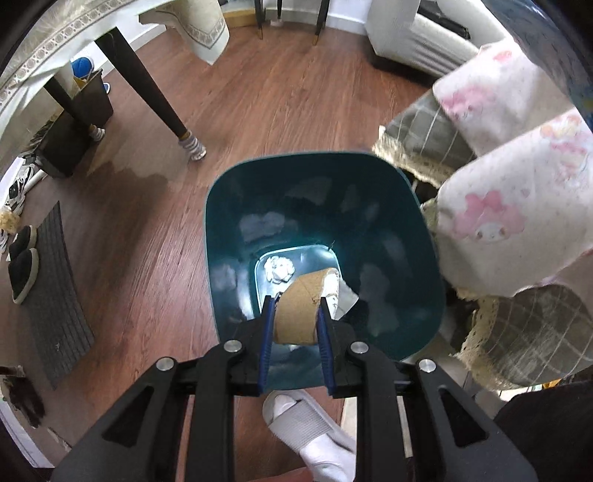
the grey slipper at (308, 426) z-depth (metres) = 0.319
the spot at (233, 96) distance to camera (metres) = 0.642
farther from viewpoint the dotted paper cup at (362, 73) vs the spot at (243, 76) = No dotted paper cup visible
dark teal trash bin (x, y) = (230, 223)
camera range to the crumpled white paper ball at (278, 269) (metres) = 0.441
